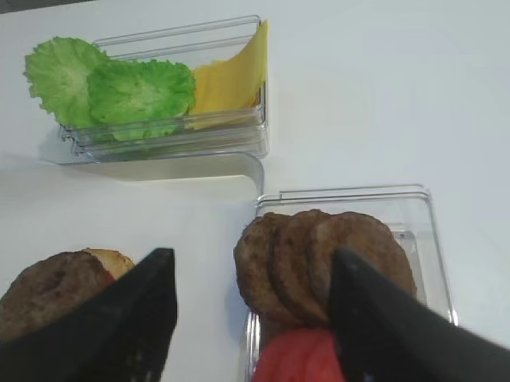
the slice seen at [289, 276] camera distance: 0.286 m
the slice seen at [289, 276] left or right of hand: right
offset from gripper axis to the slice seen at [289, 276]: right 0.025 m and down 0.090 m
